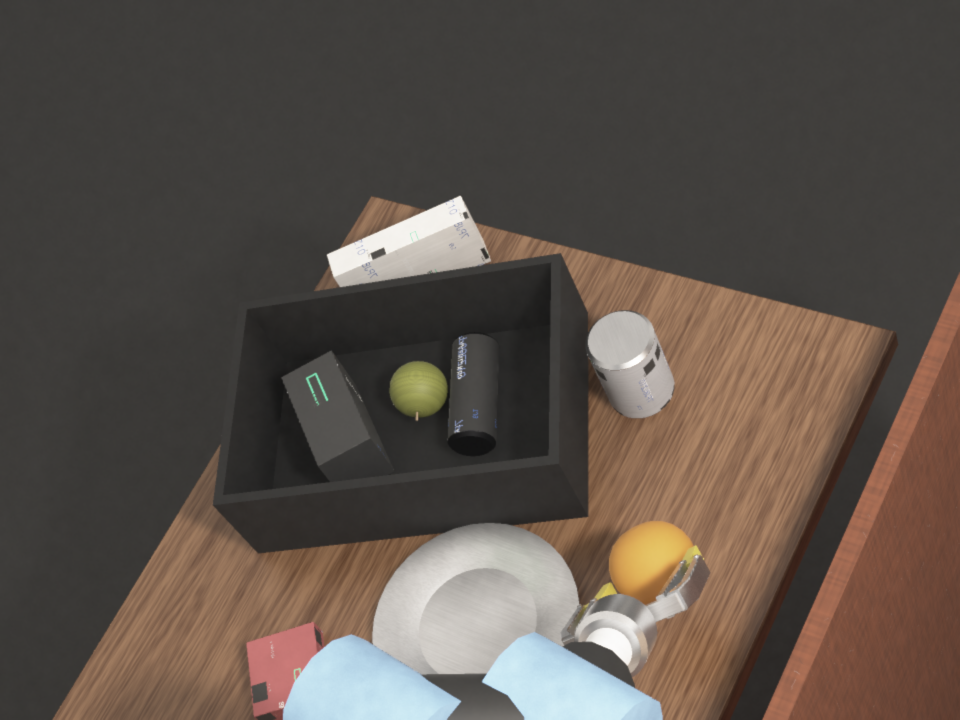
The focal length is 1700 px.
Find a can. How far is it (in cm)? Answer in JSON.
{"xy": [630, 364], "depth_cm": 174.8}
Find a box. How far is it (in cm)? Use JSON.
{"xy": [280, 666], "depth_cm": 177.8}
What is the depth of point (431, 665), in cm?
175.2
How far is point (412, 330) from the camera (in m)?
1.96
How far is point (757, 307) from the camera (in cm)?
186.7
